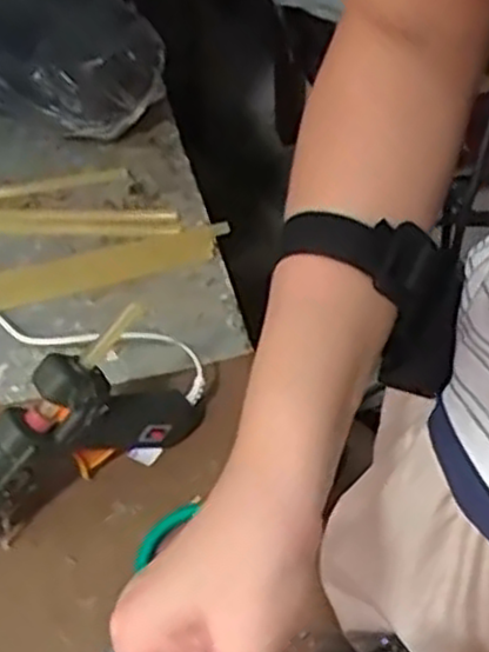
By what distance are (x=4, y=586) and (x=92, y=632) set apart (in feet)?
0.267

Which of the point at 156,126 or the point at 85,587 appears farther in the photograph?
the point at 156,126

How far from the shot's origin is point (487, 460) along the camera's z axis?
0.356 m

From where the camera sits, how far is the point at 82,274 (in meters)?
0.849

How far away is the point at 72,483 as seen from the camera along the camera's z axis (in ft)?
2.284

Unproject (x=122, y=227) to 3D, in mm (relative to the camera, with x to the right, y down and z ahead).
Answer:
(-120, -95, 880)

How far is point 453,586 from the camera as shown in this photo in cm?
43.7

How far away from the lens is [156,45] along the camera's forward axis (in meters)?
0.929

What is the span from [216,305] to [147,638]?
51.5cm

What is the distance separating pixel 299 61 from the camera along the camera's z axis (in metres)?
1.734

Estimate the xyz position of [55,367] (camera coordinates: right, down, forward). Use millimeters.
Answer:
(-129, 30, 598)

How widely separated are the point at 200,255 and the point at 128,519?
11.60 inches

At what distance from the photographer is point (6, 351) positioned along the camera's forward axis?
2.592 ft

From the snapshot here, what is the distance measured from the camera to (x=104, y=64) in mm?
875

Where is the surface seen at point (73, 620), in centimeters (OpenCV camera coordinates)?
(-12.2, 21.2, 60.8)

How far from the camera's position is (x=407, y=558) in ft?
1.436

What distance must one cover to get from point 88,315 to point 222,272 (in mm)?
134

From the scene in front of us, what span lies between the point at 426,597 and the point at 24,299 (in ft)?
1.714

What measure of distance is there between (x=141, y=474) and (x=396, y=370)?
1.148 ft
